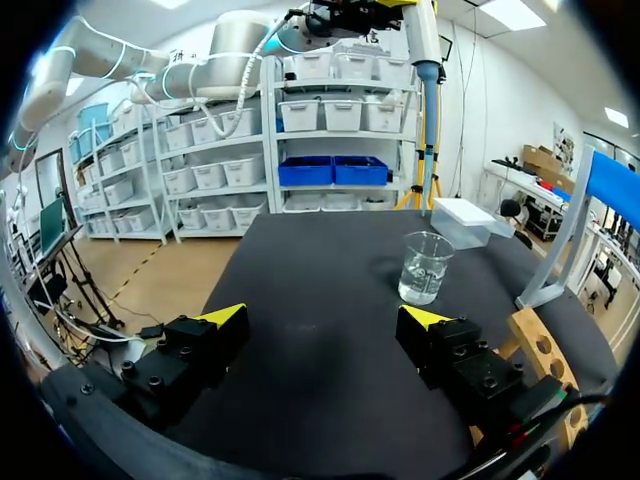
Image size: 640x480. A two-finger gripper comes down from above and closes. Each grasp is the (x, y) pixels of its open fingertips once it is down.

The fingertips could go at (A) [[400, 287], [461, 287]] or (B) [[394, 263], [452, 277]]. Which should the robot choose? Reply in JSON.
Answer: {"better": "B", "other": "slips"}

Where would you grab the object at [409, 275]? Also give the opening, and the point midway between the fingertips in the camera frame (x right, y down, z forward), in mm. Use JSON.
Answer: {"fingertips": [[392, 253], [455, 271]], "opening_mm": 90, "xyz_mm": [129, 38, 249]}

